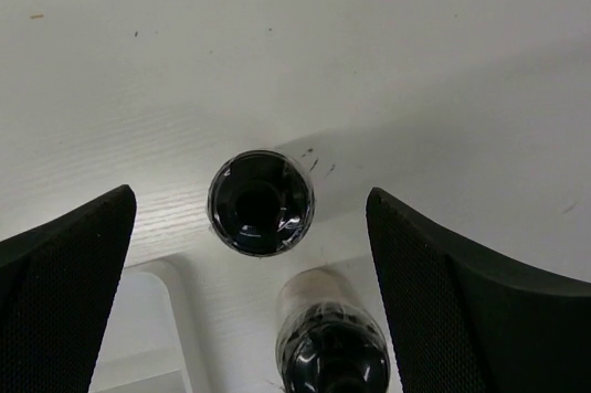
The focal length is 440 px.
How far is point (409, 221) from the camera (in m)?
0.109
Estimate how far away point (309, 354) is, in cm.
22.1
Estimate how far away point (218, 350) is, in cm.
33.3
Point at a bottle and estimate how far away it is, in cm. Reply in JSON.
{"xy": [330, 347], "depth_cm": 22.0}
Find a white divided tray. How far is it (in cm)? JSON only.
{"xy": [149, 363], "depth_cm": 33.2}
